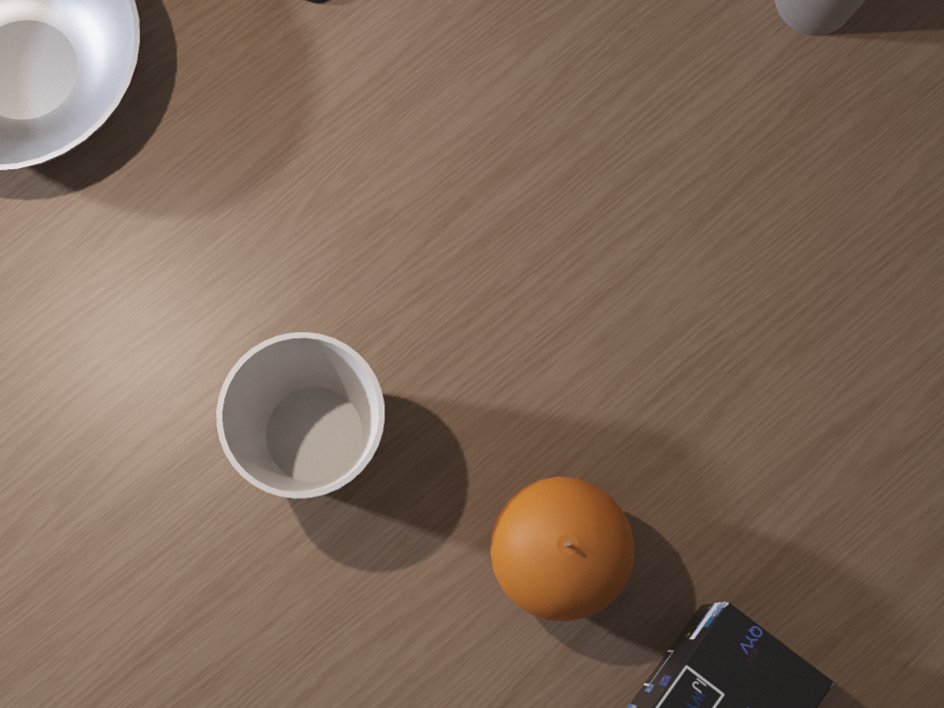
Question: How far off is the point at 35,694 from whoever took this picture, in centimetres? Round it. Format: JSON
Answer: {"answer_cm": 76}

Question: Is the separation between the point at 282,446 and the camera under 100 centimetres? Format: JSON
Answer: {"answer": true}

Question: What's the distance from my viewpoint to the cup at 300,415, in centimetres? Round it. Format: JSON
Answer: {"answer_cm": 79}

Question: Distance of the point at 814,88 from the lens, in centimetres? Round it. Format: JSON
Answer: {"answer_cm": 84}

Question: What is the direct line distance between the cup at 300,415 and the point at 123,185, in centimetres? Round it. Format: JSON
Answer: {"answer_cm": 17}

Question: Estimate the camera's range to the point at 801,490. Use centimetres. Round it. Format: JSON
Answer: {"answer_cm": 79}

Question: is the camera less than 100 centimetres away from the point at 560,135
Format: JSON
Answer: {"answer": true}

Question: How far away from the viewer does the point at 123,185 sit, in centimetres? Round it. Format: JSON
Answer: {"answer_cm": 82}

